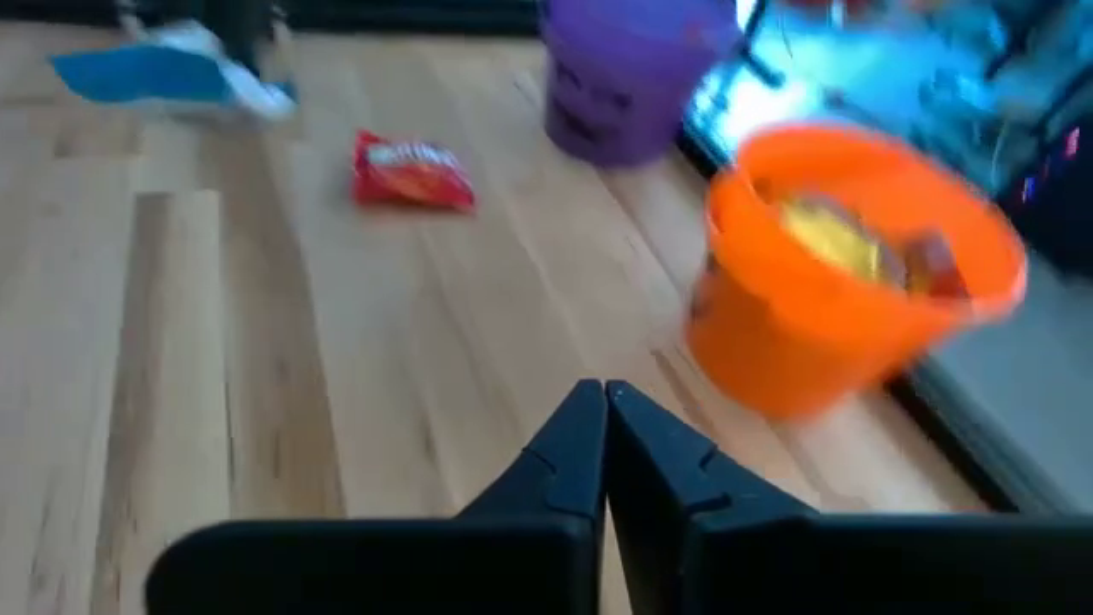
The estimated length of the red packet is 7 centimeters.
